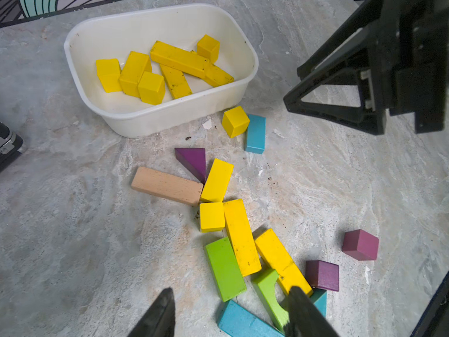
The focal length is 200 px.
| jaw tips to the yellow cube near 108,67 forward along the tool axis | 26.7 cm |
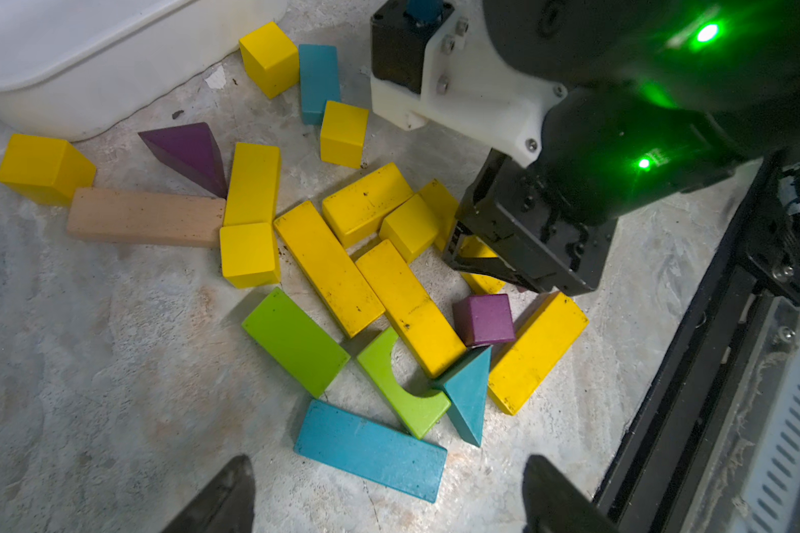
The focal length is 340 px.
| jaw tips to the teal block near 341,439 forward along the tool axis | 7.8 cm |
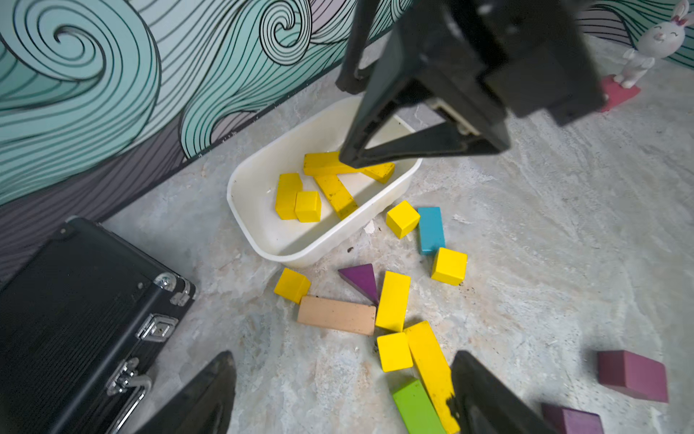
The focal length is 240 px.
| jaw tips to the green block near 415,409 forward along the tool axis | 6.2 cm |
